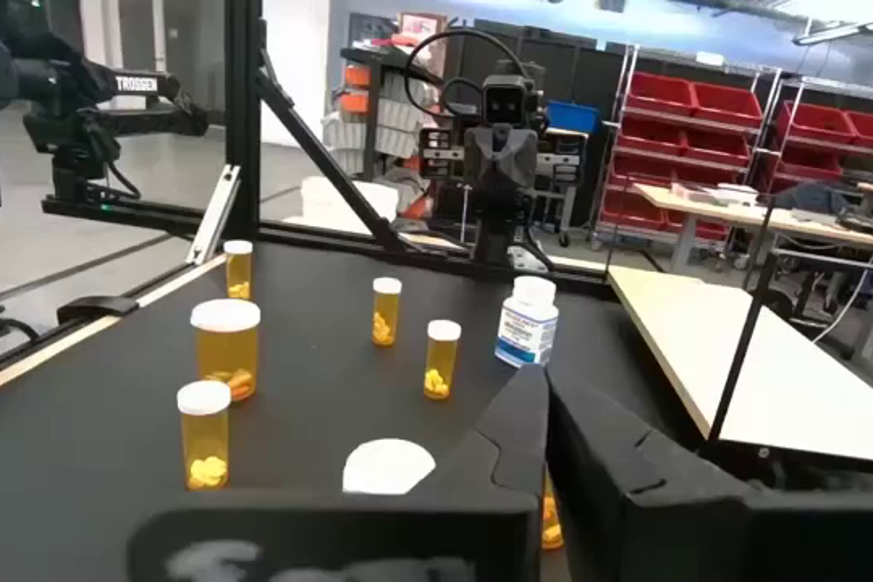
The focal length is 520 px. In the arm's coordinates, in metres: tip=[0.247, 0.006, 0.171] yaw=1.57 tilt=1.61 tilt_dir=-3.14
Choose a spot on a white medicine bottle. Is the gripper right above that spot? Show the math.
White medicine bottle: at (522, 341)
Going straight down, the gripper lands: below the picture
Error right in the picture ≈ 0.044 m
Error up in the picture ≈ 0.360 m
Picture right, in the arm's axes = (cos(yaw), sin(yaw)) = (cos(1.57), sin(1.57)) = (0.001, 1.000)
Picture up, in the arm's axes = (-sin(yaw), cos(yaw)) = (-1.000, 0.001)
Move = error right * picture right + error up * picture up = 0.044 * (0.001, 1.000) + 0.360 * (-1.000, 0.001) = (-0.360, 0.044) m
Target = tip + move = (0.247, 0.006) + (-0.360, 0.044) = (-0.113, 0.050) m
Distance to move = sqrt((-0.360)^2 + 0.044^2) = 0.363 m
Lined up (within 0.02 m)? 0.363 >= 0.02, so no
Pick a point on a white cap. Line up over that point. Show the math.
White cap: at (202, 396)
Going straight down, the gripper lands: below the picture
Error right in the picture ≈ -0.156 m
Error up in the picture ≈ 0.163 m
Picture right, in the arm's axes = (cos(yaw), sin(yaw)) = (cos(1.57), sin(1.57)) = (0.001, 1.000)
Picture up, in the arm's axes = (-sin(yaw), cos(yaw)) = (-1.000, 0.001)
Move = error right * picture right + error up * picture up = -0.156 * (0.001, 1.000) + 0.163 * (-1.000, 0.001) = (-0.163, -0.156) m
Target = tip + move = (0.247, 0.006) + (-0.163, -0.156) = (0.084, -0.150) m
Distance to move = sqrt((-0.163)^2 + (-0.156)^2) = 0.226 m
Lined up before moving (within 0.02 m)? 0.226 >= 0.02, so no
